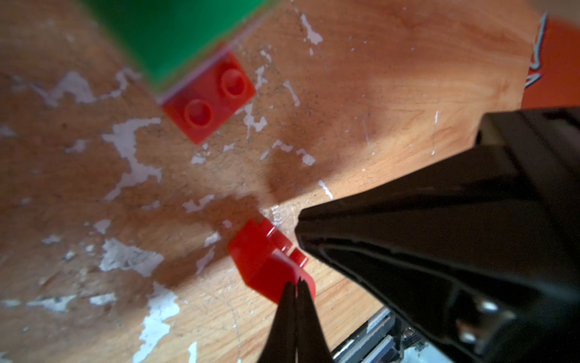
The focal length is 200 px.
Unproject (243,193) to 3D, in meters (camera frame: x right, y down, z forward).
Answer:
(-0.026, 0.009, 0.107)

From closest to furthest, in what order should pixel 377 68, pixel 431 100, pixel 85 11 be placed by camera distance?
pixel 85 11
pixel 377 68
pixel 431 100

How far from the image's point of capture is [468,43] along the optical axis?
0.208 m

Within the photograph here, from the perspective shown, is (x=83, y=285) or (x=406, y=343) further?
(x=406, y=343)

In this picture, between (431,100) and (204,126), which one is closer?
(204,126)

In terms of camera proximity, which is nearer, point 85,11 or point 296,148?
point 85,11

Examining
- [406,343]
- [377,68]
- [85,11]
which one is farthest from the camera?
[406,343]

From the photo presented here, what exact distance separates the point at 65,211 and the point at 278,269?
0.269 ft

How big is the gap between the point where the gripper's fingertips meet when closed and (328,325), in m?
0.110

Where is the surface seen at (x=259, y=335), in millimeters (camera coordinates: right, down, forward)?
(-22, 99, 134)

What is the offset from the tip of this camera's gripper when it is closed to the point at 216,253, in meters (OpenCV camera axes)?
(-0.040, -0.013, 0.011)

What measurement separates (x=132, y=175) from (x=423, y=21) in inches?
8.57

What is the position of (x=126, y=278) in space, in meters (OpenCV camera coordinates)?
(-0.071, 0.041, 0.086)

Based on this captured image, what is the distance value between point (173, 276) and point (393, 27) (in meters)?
0.197

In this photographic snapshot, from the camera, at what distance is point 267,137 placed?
0.356 feet

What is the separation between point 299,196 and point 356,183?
0.053 meters

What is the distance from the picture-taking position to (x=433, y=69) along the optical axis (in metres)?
0.183

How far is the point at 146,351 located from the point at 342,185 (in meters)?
0.138

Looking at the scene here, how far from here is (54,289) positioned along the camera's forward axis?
2.94 inches

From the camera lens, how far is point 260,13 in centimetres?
9.4

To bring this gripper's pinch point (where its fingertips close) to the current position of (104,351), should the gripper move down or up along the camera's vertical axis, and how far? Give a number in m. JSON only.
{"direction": "down", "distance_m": 0.021}

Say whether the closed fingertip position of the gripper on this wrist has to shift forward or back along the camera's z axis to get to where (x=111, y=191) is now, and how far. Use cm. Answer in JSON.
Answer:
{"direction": "back", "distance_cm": 1.7}

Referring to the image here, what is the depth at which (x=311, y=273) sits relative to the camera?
0.149 meters

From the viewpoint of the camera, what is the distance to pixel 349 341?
200mm

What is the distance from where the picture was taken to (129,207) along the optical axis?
82 millimetres

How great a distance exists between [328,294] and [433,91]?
0.195 metres

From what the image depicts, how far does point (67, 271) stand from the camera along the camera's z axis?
76 mm
